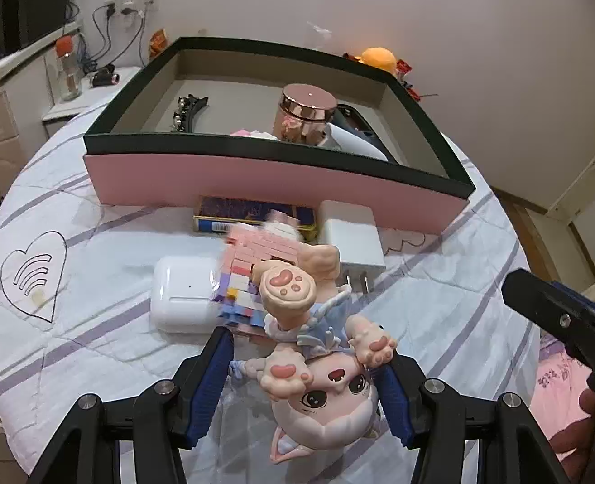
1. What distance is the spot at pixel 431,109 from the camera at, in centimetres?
approximately 123.1 centimetres
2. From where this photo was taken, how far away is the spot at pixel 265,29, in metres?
approximately 0.870 metres
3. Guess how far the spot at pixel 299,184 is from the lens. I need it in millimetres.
approximately 175 millimetres
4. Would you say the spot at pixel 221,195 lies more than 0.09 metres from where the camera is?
yep
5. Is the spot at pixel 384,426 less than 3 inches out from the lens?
nope
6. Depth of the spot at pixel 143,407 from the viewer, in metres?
approximately 0.058 metres
